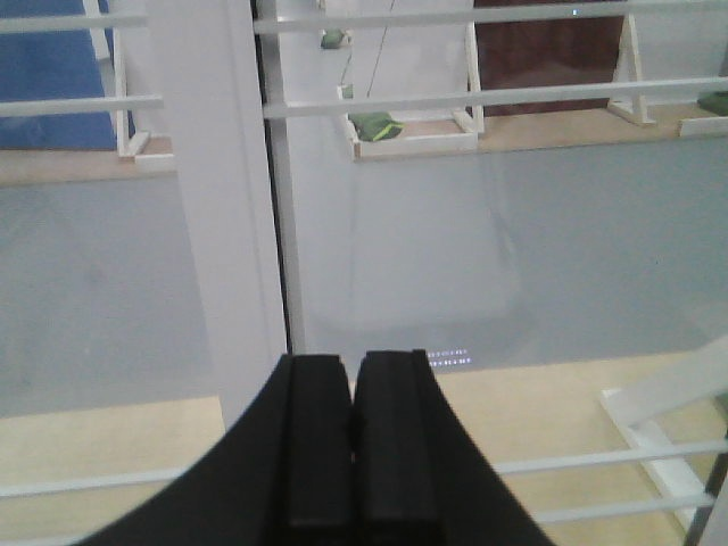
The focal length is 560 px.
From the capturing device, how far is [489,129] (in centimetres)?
50.8

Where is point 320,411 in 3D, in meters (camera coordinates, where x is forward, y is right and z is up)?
(0.097, -0.006, -0.028)

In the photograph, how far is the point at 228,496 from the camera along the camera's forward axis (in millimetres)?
74

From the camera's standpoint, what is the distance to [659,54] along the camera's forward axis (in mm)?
490

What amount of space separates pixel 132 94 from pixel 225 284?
0.187m

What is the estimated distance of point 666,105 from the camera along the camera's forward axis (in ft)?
1.687

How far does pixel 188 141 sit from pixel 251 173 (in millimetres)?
58

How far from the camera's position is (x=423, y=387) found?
102 millimetres

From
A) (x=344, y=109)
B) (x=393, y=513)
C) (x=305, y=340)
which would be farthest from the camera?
(x=305, y=340)

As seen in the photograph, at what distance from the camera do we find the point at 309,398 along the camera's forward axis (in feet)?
0.330

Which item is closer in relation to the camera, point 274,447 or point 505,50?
point 274,447

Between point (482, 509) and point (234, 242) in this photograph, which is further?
point (234, 242)

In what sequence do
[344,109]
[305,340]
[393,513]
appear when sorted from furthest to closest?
[305,340], [344,109], [393,513]

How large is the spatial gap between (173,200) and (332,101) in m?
0.176

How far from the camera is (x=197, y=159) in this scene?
0.481 metres

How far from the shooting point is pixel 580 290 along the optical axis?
0.624m

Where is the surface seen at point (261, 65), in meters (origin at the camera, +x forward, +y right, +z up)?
(0.461, -0.075, 0.151)

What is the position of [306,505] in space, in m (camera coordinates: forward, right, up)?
(0.078, -0.006, -0.035)

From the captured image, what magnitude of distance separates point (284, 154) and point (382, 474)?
0.442 m

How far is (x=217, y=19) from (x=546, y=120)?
29.4 cm

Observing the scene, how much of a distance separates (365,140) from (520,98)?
13.8 centimetres

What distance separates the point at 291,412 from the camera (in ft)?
0.314
